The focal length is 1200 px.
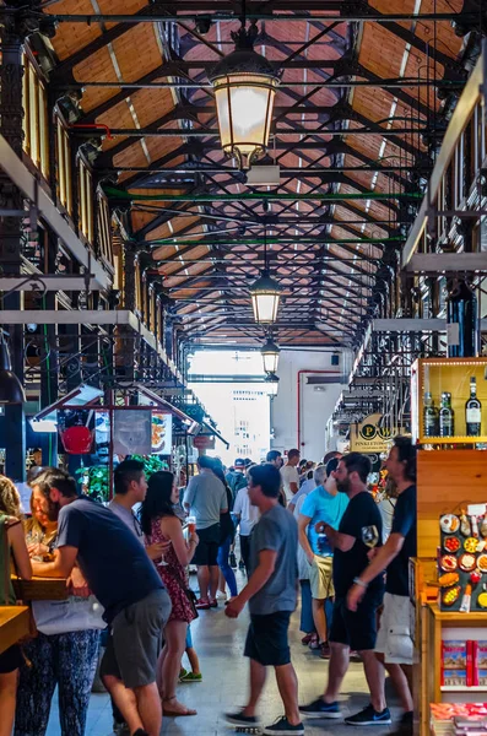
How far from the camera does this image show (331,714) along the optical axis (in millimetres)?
8000

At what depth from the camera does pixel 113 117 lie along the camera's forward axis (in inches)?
618

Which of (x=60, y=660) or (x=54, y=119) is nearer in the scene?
(x=60, y=660)

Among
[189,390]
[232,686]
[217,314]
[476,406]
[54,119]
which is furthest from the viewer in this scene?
[217,314]

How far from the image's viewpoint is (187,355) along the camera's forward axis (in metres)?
35.6

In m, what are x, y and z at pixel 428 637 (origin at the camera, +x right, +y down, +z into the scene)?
(1.02, 1.48, 6.64)

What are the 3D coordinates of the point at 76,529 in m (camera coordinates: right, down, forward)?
(-0.86, 0.83, 6.23)

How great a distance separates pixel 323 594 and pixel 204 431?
13321 millimetres

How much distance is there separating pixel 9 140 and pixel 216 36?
4.53m

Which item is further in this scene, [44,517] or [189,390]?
[189,390]

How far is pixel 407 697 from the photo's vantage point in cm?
781

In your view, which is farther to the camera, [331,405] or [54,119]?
[331,405]

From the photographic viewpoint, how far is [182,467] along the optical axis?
2356cm

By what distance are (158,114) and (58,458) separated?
5210 millimetres

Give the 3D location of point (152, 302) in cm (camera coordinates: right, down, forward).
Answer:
(-191, -138, 2539)

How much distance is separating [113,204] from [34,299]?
11.3 ft

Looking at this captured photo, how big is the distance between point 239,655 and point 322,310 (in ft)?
79.4

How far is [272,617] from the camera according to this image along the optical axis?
24.3ft

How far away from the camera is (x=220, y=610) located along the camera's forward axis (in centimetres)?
1325

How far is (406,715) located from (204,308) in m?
24.9

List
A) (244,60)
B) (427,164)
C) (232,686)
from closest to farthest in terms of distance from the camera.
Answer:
(244,60) < (232,686) < (427,164)

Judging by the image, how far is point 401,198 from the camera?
1759 cm

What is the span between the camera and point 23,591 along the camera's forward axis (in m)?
6.42
